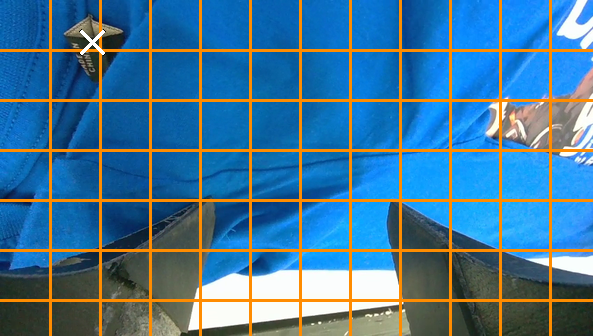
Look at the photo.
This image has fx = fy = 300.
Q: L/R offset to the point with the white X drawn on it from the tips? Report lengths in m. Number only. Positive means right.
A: -0.066
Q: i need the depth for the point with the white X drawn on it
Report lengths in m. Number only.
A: 0.096
